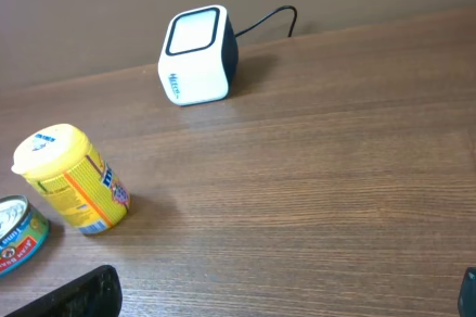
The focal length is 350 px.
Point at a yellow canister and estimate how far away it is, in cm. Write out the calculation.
Location: (61, 165)
Edge pixels: (30, 136), (121, 219)
Size in the image = sqrt((121 - 30)^2 + (219 - 136)^2) = 123 px
Physical size ≈ 10.2 cm
Depth = focal length * physical size / size in the image = 350 * 10.2 / 123 = 29.0 cm
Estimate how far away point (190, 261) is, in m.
0.28
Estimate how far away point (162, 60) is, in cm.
45.6
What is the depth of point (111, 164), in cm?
41.2
